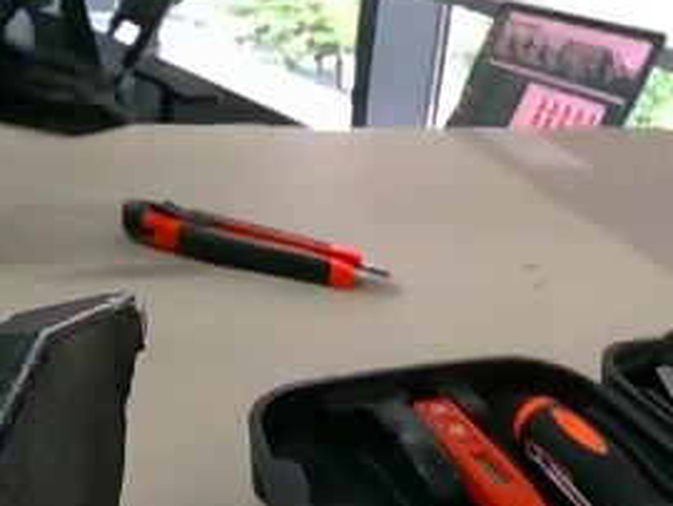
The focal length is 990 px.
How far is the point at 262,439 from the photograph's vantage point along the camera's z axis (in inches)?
12.25

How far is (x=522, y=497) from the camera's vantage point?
1.011 ft

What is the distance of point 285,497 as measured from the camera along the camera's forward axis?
0.29m

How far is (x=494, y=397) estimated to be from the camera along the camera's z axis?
0.37m

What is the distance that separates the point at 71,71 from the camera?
509 millimetres

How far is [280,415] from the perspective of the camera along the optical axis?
13.34 inches

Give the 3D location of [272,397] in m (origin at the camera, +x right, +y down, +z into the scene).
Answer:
(-0.021, 0.050, 0.336)

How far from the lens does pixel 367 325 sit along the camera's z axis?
1.572 feet

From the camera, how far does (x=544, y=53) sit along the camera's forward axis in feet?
3.90

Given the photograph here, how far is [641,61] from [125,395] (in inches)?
42.05

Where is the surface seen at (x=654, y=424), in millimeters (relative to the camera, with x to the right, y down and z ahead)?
(113, 61, 341)

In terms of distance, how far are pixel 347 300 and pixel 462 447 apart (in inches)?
7.19

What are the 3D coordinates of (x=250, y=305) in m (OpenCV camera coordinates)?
(-0.041, 0.026, 0.481)

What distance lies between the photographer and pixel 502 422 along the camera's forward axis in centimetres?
36.1
